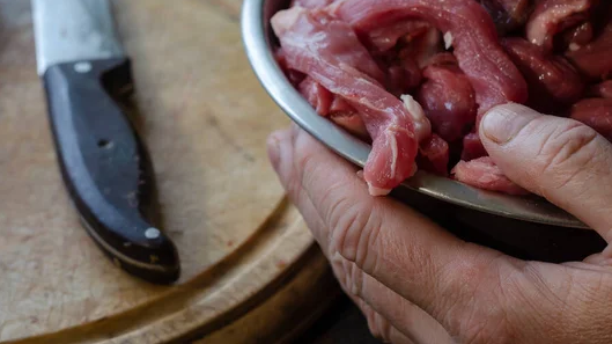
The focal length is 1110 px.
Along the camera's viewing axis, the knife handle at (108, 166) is 55.6 cm out.
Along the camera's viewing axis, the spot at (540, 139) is 42.2 cm out.
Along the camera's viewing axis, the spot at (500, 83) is 45.8 cm out.
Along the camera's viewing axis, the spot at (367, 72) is 47.8 cm out.
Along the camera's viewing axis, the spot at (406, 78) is 49.0 cm out.
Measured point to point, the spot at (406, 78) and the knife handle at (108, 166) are 16.3 cm apart.
